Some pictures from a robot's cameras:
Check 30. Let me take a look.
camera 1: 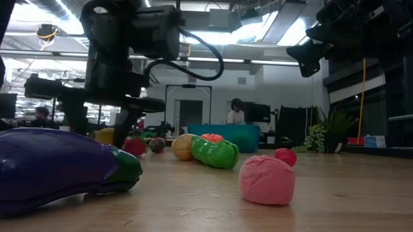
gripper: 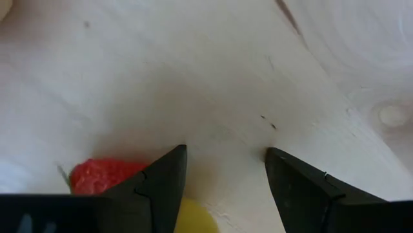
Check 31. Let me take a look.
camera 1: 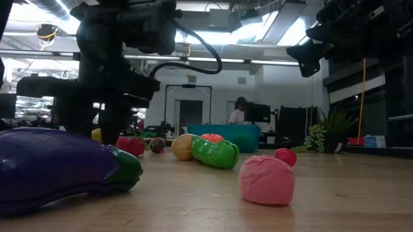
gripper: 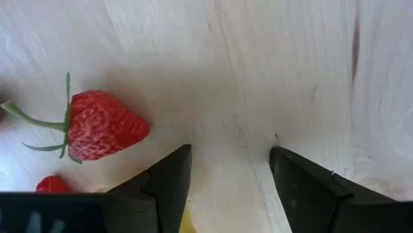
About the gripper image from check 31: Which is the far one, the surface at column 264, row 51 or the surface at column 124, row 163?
The surface at column 124, row 163.
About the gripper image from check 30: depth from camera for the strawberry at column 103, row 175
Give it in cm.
Around 10 cm.
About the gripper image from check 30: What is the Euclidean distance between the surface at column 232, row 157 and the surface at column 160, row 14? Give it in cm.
Around 7 cm.
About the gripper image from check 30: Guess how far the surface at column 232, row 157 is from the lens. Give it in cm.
Around 11 cm.
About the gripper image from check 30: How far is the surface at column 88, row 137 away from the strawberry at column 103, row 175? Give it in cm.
Around 2 cm.
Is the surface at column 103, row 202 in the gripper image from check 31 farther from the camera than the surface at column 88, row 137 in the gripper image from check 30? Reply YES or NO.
NO.
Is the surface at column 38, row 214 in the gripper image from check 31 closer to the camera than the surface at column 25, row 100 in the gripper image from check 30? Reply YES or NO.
YES.
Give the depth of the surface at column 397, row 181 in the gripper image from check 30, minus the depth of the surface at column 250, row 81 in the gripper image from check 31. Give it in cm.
2 cm.
